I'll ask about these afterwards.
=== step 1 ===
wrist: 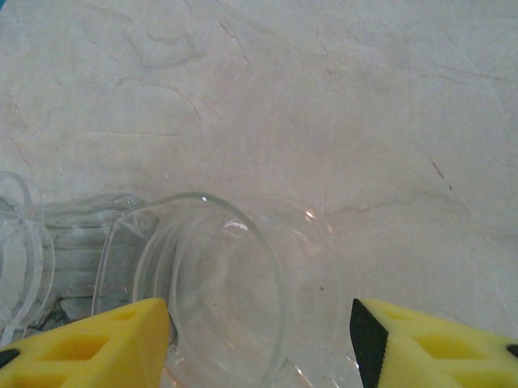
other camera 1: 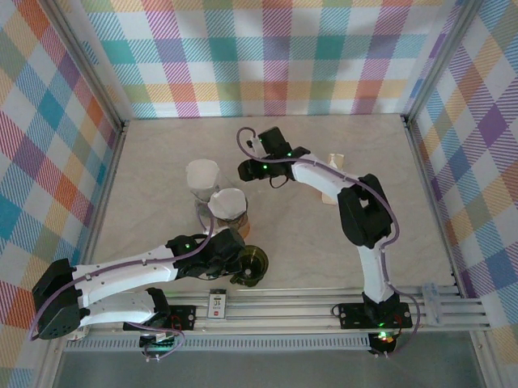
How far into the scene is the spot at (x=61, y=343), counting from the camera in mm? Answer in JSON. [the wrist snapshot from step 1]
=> {"value_mm": 68}
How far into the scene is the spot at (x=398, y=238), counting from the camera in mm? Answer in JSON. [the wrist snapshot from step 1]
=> {"value_mm": 172}
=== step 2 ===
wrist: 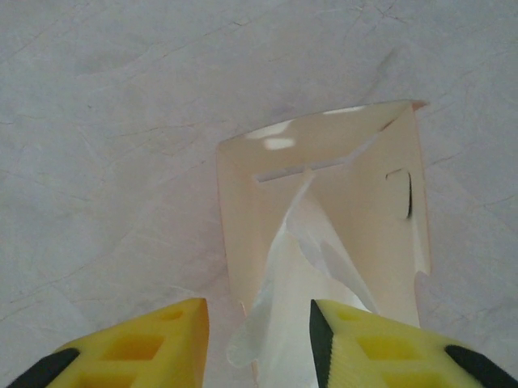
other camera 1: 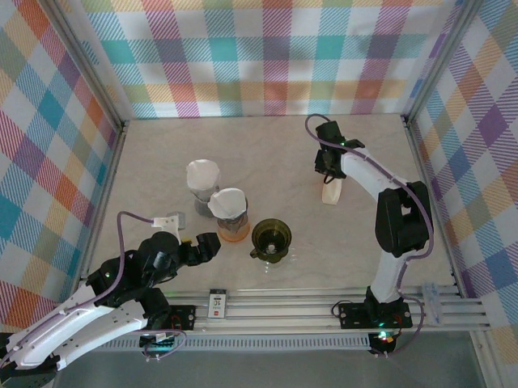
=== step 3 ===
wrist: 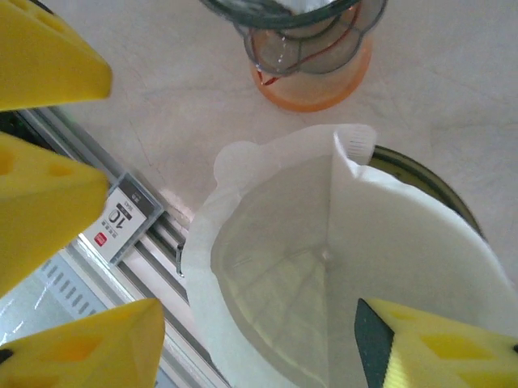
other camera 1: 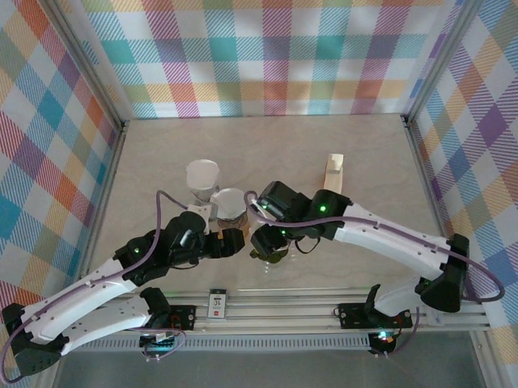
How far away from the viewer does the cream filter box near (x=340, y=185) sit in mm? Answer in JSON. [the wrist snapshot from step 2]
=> {"value_mm": 183}
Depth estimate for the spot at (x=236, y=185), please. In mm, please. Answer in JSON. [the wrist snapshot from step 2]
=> {"value_mm": 188}
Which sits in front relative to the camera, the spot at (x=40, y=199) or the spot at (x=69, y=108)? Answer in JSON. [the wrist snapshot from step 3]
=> {"value": "spot at (x=40, y=199)"}
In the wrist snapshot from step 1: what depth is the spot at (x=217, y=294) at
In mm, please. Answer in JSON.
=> {"value_mm": 205}
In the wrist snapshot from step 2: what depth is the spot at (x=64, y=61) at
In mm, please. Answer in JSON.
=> {"value_mm": 202}
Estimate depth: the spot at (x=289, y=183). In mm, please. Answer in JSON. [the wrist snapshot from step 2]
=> {"value_mm": 185}
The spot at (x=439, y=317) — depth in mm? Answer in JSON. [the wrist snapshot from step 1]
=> {"value_mm": 158}
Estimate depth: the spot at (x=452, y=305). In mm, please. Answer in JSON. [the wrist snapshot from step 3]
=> {"value_mm": 112}
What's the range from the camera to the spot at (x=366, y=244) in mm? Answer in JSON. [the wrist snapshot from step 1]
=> {"value_mm": 178}
